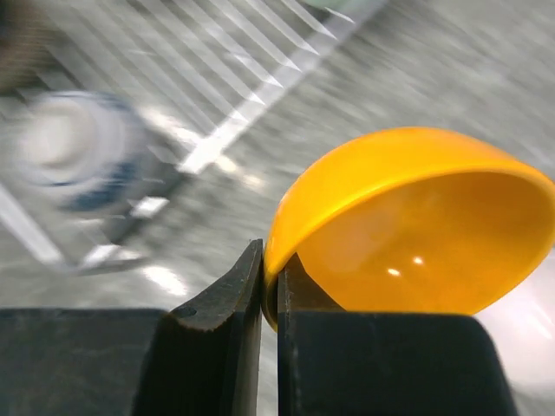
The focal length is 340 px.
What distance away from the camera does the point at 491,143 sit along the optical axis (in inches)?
13.87

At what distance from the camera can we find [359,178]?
103mm

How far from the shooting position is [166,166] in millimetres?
329

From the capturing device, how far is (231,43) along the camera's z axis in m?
0.373

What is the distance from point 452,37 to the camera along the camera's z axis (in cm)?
36.7

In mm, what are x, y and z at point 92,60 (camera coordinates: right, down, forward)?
(-213, -162, 375)

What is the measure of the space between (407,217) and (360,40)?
0.892ft

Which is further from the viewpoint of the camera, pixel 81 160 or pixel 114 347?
pixel 81 160

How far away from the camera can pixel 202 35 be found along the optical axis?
1.229ft

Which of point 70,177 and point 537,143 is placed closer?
point 70,177

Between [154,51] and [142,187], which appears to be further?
[154,51]

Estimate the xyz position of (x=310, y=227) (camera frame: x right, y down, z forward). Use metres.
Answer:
(0.008, 0.006, 0.103)

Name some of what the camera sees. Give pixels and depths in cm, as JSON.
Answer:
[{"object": "yellow-orange bowl", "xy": [407, 225], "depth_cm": 17.3}, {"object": "rack", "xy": [216, 131], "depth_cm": 36.1}]

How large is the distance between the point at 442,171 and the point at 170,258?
30.5cm

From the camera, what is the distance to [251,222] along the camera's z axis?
34.9 centimetres

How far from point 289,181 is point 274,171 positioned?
19mm

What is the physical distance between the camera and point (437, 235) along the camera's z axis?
16.7 cm

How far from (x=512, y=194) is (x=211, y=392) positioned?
0.131m
